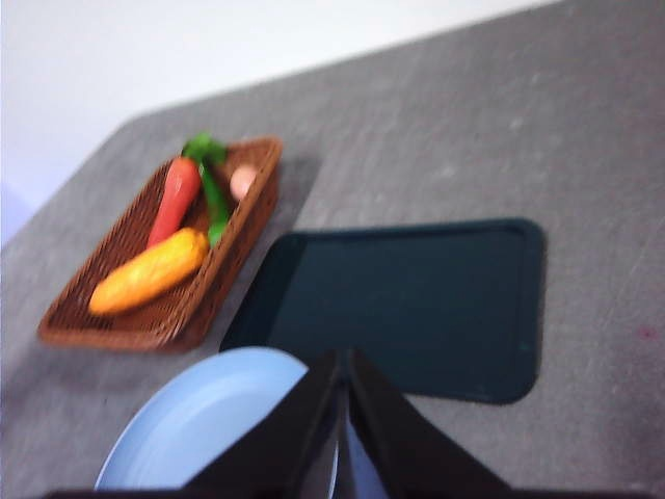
Operator: How far is the plate at [202, 415] from where the fingertips are (millimetres)? Reply in plain English.
Robot: The separation between the fingertips and the plate at [202, 415] measures 313mm.
Operator: What about the corn at [148, 271], within 910mm of the jaw tips? Reply YES or NO.
Robot: YES
Operator: If the gripper moves 500mm in the direction it points, is it still short of the flat black tray at [410, 307], or not? Reply YES or NO.
Robot: NO
Operator: how much left or right till im lined up with the flat black tray at [410, 307]
(Unit: millimetres) Reply in plain English.
Robot: The lateral shift required before the jaws line up with the flat black tray at [410, 307] is 56mm right.
